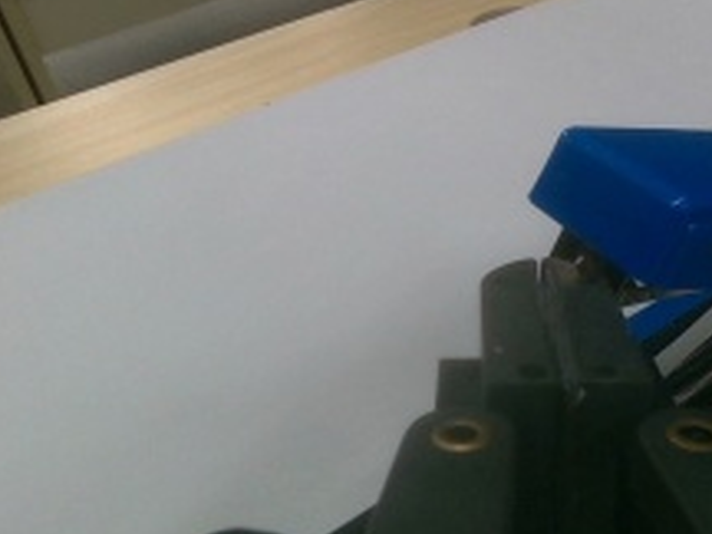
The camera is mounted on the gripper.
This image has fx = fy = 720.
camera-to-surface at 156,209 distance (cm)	24.2
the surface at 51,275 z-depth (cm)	22.3
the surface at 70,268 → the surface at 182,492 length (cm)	8.9
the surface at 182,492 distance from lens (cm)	16.5
